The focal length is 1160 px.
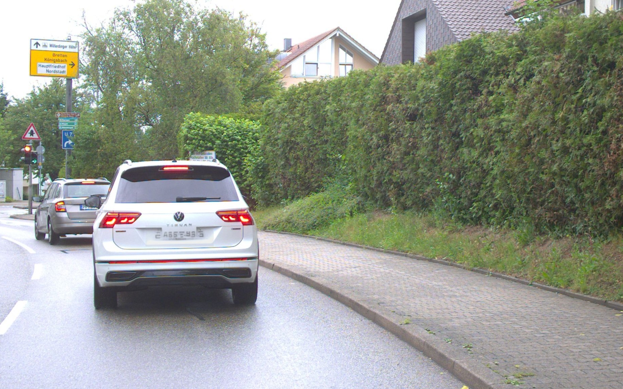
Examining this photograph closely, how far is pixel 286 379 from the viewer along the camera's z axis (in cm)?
852

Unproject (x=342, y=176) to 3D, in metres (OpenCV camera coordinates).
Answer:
(0.75, -0.44, 27.77)

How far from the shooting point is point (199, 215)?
1196 centimetres

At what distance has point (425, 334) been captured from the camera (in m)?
9.99

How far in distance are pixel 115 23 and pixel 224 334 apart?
42.2m

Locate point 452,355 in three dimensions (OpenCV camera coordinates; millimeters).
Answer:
(1089, 1237, 8931)

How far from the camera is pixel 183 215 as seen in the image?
1193cm

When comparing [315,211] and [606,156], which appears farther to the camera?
[315,211]

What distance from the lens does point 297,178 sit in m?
30.5

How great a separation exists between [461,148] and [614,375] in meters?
10.2

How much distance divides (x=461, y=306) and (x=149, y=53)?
1366 inches

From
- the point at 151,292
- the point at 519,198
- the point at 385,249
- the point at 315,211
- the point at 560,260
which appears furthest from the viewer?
the point at 315,211

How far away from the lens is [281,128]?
31.7 m

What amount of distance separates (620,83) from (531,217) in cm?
337

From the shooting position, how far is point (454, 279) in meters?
14.7

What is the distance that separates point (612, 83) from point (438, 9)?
37.0 m

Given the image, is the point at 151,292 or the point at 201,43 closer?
the point at 151,292

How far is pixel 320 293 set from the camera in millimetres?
14570

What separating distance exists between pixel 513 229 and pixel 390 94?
245 inches

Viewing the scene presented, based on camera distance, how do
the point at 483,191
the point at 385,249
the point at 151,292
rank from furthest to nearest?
the point at 385,249
the point at 483,191
the point at 151,292

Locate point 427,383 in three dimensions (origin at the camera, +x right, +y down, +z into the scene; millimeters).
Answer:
(835, 1350, 8309)

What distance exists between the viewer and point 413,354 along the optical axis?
9600 mm
